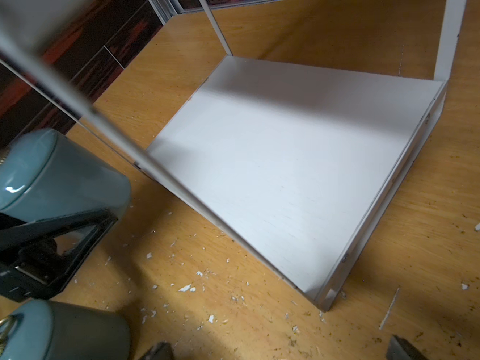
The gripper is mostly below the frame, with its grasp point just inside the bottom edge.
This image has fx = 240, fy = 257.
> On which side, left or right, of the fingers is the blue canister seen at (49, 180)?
left
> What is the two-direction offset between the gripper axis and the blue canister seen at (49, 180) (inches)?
6.9 left; 1.0 up
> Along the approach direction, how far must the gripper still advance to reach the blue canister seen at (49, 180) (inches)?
4.5
